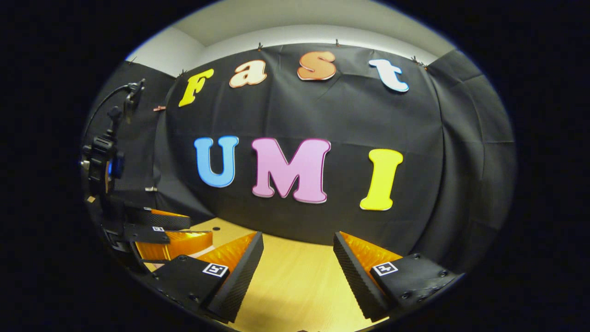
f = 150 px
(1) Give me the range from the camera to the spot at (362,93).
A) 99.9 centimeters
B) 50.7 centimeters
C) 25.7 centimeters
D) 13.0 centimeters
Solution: B)
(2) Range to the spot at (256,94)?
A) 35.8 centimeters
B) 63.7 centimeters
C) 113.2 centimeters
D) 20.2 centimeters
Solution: B)
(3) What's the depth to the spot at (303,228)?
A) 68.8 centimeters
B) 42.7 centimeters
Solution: A)
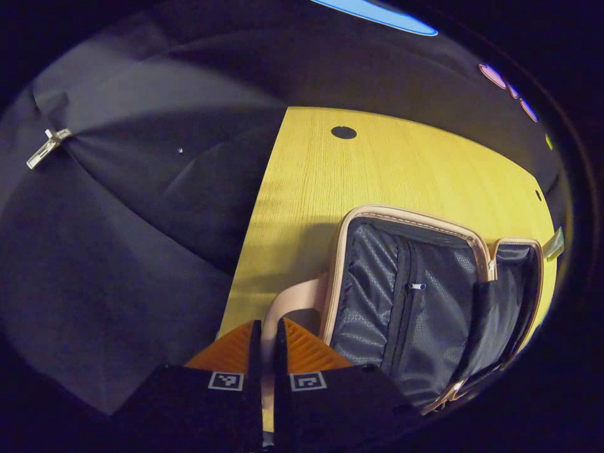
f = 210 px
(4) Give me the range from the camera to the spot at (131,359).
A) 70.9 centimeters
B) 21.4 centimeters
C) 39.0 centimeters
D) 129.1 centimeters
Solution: B)
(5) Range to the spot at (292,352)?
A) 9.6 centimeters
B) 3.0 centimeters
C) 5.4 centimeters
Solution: A)
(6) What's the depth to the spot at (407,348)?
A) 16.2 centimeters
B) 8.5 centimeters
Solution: A)
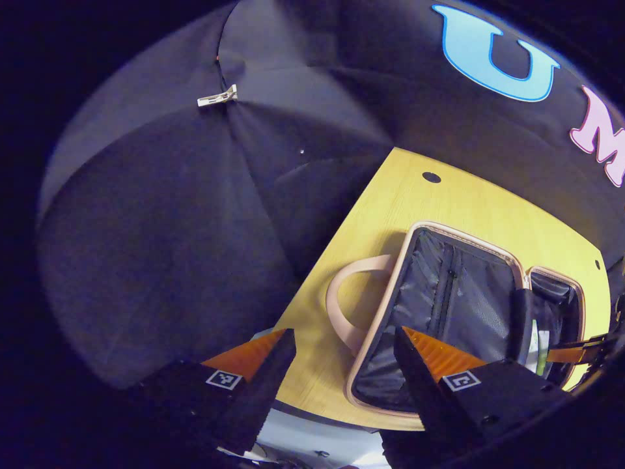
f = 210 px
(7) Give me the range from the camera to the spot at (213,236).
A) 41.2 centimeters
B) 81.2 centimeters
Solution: A)
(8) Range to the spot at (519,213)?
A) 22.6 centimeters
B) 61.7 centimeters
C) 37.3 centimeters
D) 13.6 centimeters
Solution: C)
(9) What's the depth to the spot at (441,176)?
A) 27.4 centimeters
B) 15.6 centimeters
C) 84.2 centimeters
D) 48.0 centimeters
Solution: D)
